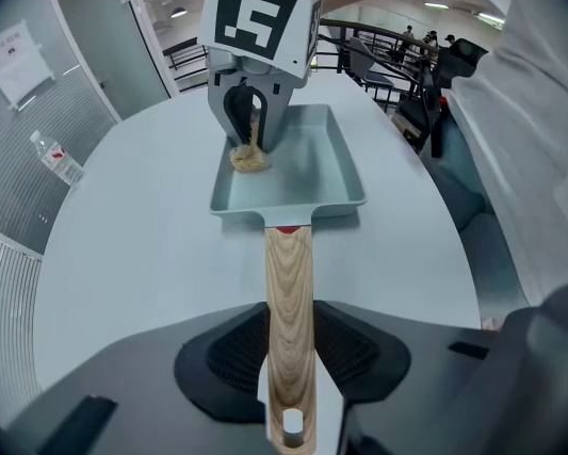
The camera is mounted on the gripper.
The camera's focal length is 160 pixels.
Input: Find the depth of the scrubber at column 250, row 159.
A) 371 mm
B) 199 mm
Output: B
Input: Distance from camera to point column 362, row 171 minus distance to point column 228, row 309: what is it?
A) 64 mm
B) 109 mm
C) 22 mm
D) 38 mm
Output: A
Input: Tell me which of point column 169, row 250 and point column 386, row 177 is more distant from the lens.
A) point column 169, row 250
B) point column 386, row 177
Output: B
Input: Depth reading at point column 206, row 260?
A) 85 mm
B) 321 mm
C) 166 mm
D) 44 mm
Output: C
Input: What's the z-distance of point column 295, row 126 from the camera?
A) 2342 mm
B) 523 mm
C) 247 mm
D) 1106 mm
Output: C
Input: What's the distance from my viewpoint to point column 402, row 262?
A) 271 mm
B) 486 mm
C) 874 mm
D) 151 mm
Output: D
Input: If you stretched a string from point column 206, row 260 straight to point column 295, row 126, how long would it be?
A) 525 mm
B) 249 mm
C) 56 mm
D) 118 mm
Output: B
